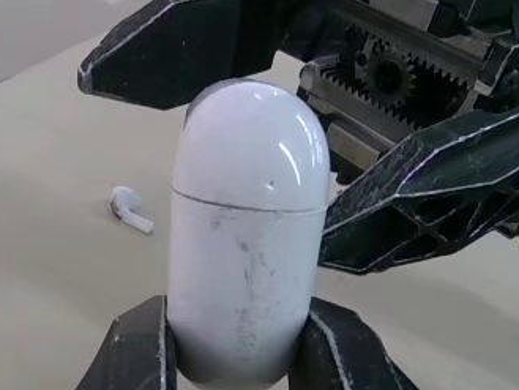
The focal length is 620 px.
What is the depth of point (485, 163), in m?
0.119
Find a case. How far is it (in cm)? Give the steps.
Position in the image: (246, 237)
Edges: (171, 227), (317, 252)
Size in the image = sqrt((317 - 171)^2 + (252 - 227)^2) = 148 px
Real size: about 2.0 cm
Depth = focal length * real size / size in the image = 620 * 2.0 / 148 = 8.4 cm
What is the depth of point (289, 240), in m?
0.081
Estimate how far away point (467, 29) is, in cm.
14.3
